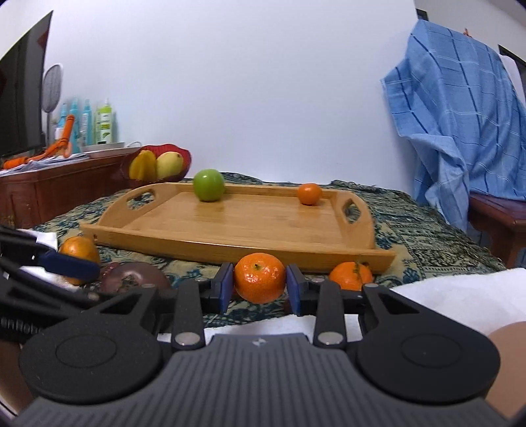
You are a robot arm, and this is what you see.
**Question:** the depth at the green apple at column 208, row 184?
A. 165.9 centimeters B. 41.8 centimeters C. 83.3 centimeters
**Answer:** B. 41.8 centimeters

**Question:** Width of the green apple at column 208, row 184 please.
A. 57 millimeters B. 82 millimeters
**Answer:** A. 57 millimeters

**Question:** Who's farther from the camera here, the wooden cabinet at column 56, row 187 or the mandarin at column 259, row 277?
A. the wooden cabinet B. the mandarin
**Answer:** A. the wooden cabinet

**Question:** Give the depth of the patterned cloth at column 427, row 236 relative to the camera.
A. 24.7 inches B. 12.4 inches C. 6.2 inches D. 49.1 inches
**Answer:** B. 12.4 inches

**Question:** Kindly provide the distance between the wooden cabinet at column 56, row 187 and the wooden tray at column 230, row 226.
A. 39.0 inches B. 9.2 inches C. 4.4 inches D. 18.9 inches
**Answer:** D. 18.9 inches

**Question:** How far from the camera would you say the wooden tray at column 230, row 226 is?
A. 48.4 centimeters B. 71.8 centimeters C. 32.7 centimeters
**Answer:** C. 32.7 centimeters

